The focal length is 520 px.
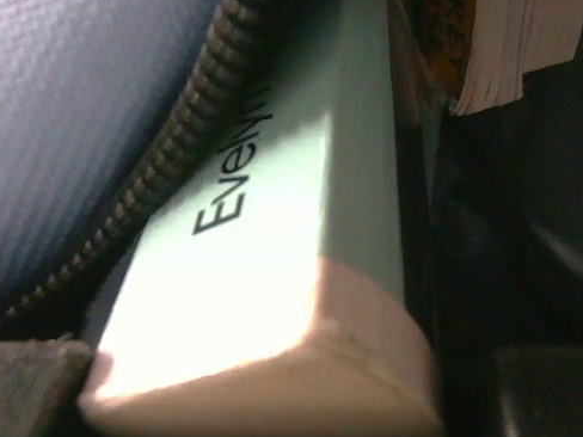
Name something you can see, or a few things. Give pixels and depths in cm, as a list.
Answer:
- mint-spined book [263,256]: 5.8 cm

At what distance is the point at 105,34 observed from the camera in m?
0.08

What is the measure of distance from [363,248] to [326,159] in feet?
0.04

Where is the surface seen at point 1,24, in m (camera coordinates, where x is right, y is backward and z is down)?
(-0.040, -0.079, -0.028)

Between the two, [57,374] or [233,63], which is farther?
[233,63]

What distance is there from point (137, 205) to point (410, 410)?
1.92 inches

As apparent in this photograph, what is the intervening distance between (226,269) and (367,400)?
2.1cm

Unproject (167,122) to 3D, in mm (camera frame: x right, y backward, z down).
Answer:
(-18, -80, -14)

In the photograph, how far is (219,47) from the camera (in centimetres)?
7.7

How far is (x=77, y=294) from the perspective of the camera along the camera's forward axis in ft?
0.28

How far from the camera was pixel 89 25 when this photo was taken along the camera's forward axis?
0.252 feet

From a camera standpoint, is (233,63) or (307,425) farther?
(233,63)

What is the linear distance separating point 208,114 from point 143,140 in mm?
11

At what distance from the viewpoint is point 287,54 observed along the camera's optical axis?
0.288 ft

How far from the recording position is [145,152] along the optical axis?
0.08m

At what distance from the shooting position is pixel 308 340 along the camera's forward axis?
48 millimetres

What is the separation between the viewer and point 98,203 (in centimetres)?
8.4
